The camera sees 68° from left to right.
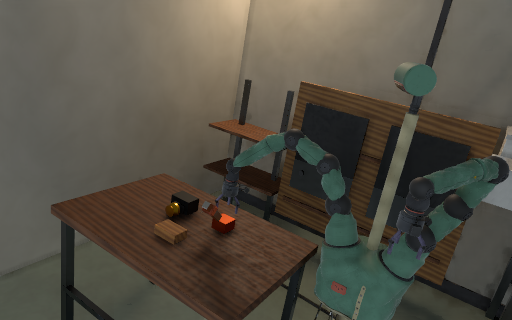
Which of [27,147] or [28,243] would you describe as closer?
[27,147]

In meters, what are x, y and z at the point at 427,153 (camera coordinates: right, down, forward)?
(1.270, -0.048, 2.820)

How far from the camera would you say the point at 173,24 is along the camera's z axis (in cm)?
321.1

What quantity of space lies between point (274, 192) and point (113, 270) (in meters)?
1.536

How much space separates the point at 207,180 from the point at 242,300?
284.8 centimetres

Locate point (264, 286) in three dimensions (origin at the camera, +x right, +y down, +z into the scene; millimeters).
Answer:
(37, 551, 1657)

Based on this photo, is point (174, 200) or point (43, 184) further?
point (43, 184)

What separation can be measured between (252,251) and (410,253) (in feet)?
2.443

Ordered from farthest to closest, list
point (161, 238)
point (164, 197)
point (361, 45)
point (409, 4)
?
point (361, 45) → point (409, 4) → point (164, 197) → point (161, 238)

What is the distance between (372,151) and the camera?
3.086m

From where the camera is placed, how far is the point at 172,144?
12.023 ft

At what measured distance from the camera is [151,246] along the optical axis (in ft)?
5.903

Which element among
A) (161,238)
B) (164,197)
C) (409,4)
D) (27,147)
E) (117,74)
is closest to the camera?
(161,238)

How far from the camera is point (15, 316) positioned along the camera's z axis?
7.675 feet

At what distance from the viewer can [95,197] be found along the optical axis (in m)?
2.158

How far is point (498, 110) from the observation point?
9.628 ft

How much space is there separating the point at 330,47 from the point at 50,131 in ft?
8.120

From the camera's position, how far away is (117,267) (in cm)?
293.6

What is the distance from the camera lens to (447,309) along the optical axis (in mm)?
3125

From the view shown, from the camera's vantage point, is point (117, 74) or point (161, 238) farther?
point (117, 74)

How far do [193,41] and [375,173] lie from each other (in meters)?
1.982

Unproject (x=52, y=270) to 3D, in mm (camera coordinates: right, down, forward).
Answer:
(-1488, 808, 2783)

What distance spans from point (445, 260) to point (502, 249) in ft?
1.878
